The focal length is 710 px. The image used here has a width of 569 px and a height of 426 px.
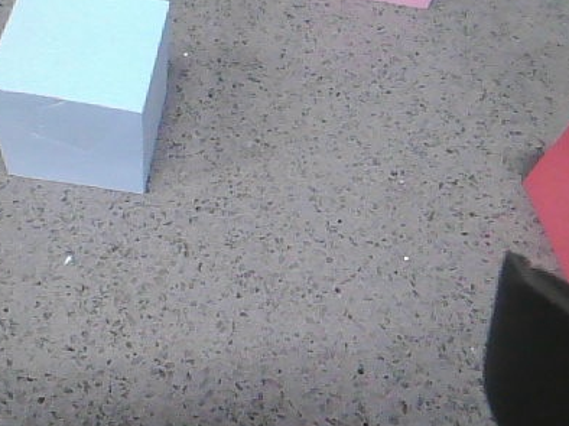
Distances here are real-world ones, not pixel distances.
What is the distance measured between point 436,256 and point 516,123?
90 mm

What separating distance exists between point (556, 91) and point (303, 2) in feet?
0.45

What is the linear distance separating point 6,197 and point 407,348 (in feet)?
0.58

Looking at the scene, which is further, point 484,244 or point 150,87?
point 484,244

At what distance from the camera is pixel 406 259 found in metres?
0.31

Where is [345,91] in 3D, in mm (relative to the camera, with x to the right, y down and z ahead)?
(30, -60, 350)

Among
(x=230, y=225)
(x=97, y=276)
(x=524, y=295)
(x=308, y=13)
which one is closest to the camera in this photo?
(x=524, y=295)

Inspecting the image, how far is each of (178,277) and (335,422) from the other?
8.1cm

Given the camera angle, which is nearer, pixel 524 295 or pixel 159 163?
pixel 524 295

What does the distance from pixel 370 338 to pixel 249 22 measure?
0.17m

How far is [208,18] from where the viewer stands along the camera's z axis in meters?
0.36

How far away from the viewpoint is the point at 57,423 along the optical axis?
0.840 ft

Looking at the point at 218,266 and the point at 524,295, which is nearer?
the point at 524,295

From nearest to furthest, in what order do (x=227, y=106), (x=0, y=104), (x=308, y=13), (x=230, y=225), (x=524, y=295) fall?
(x=524, y=295) → (x=0, y=104) → (x=230, y=225) → (x=227, y=106) → (x=308, y=13)

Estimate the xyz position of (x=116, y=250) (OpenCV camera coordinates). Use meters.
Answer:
(-0.069, 0.016, 0.291)

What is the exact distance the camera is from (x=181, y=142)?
1.054ft

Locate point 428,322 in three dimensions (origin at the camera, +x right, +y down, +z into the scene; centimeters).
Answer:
(5.8, 4.4, 29.7)

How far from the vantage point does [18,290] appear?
276 mm

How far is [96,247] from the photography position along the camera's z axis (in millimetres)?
290

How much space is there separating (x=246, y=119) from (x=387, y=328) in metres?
0.12

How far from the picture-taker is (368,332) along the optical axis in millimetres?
291

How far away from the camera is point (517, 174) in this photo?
34.1 cm

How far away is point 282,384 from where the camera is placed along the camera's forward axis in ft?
0.90
